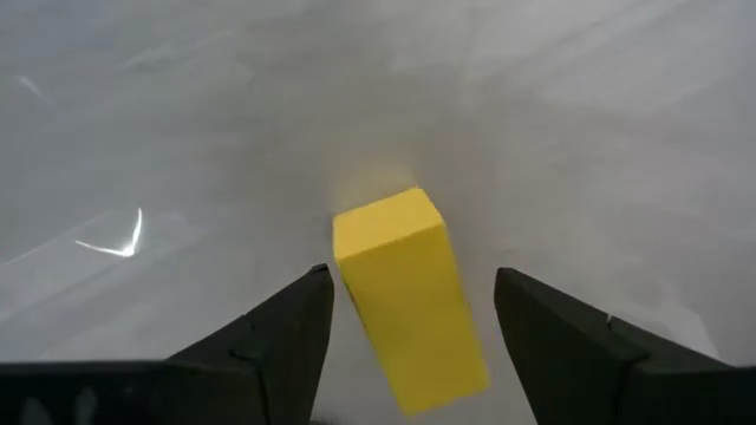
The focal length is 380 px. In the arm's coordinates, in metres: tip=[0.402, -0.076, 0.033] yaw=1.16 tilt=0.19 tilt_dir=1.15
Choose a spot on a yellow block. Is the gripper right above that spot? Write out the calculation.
Yellow block: at (408, 296)
Spot straight below the gripper: (416, 282)
Gap right in the image ~ -0.005 m
Gap up in the image ~ 0.002 m
Image right, in the arm's axes = (cos(yaw), sin(yaw)) = (cos(1.16), sin(1.16)) = (0.399, 0.917)
Image up, in the arm's axes = (-sin(yaw), cos(yaw)) = (-0.917, 0.399)
Move = gap right * image right + gap up * image up = -0.005 * (0.399, 0.917) + 0.002 * (-0.917, 0.399) = (-0.004, -0.004) m
Goal = tip + move = (0.402, -0.076) + (-0.004, -0.004) = (0.398, -0.080) m
Length of the move = sqrt((-0.004)**2 + (-0.004)**2) = 0.006 m
Lined up (within 0.02 m)? 0.006 < 0.02, so yes
